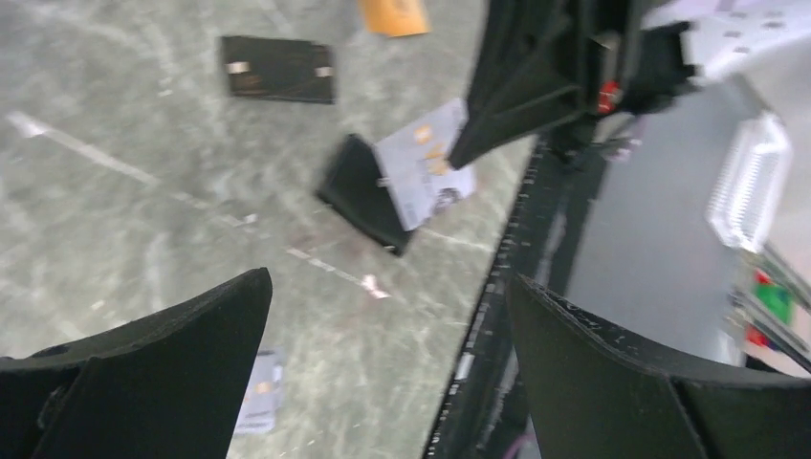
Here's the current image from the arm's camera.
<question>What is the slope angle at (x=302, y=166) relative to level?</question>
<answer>Approx. 0°.</answer>
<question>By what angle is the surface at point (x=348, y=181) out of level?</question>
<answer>Approx. 1°.</answer>
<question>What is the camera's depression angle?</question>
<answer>Approx. 62°.</answer>
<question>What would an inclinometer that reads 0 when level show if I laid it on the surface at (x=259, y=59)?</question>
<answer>Approx. 2°.</answer>
